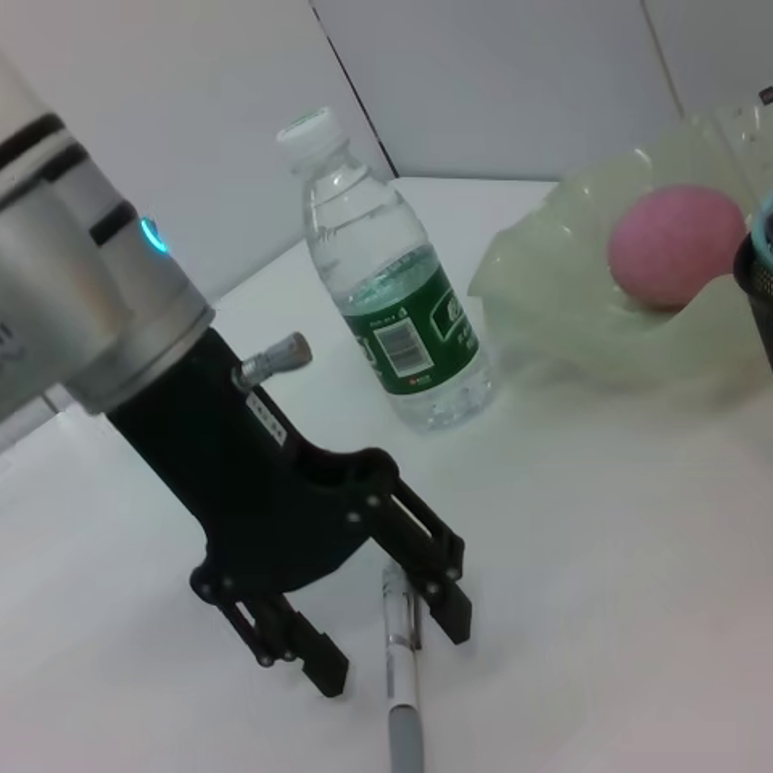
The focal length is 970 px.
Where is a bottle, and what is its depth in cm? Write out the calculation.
Position in the image: (376, 258)
Edges: (304, 117), (457, 422)
Span in the image = sqrt((457 - 304)^2 + (422 - 117)^2) = 341 px
Physical span ≈ 17.9 cm
Depth = focal length * physical span / span in the image = 970 * 17.9 / 341 = 50.9 cm
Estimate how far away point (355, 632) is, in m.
0.431
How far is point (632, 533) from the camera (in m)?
0.400
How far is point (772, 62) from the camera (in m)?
0.525
